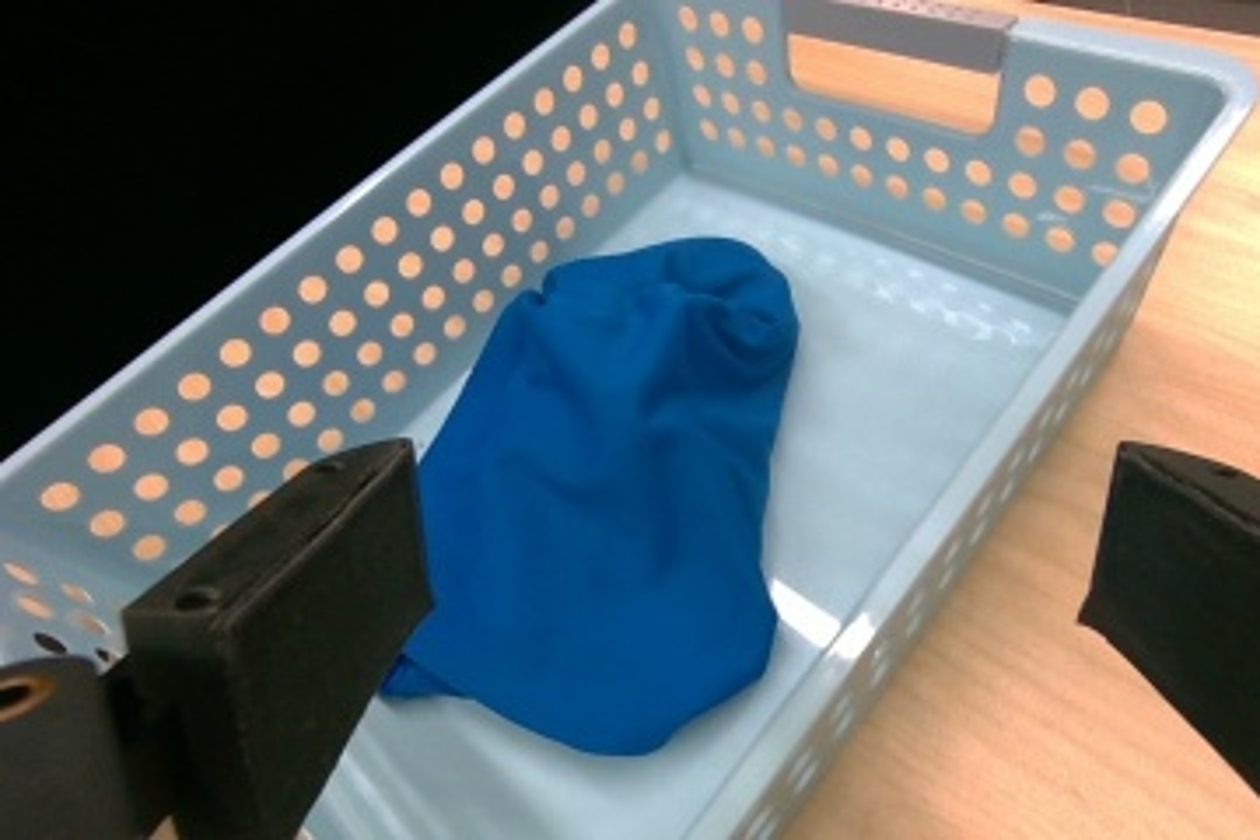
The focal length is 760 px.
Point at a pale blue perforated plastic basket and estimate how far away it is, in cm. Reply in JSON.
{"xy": [1065, 211], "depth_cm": 23.2}
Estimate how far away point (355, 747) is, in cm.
21.9
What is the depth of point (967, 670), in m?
0.196
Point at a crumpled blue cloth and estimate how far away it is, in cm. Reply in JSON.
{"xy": [628, 488], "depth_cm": 19.8}
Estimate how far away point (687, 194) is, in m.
0.328
